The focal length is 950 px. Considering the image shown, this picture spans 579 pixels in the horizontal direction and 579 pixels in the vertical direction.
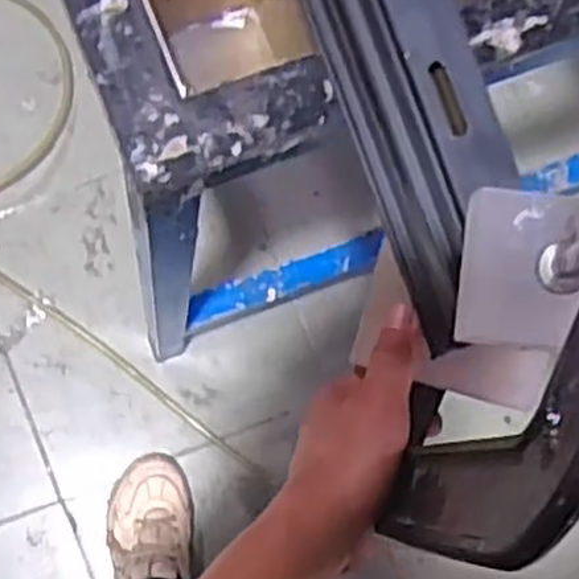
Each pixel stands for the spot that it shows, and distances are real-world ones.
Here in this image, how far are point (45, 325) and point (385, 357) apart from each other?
86.8 centimetres

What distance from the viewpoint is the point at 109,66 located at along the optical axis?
0.537m

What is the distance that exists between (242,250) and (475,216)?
3.082 ft

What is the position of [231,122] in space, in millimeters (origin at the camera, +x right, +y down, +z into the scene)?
(-33, -89, 540)

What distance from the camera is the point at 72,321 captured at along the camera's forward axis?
1.293 m

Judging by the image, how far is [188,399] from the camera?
1.288 meters

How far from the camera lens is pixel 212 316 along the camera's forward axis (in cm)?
114.9

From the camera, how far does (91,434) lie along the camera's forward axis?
1258 millimetres

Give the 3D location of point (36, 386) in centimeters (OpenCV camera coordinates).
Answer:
(-34.6, 13.1, 126.3)

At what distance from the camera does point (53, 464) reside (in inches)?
49.03

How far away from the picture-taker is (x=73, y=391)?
1264mm

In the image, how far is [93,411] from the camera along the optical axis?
4.146 feet

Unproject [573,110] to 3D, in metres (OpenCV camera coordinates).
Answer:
(0.361, -0.223, 1.329)

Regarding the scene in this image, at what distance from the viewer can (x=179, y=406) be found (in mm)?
1282

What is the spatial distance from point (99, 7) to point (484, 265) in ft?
0.885

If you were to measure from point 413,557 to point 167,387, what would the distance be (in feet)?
1.332
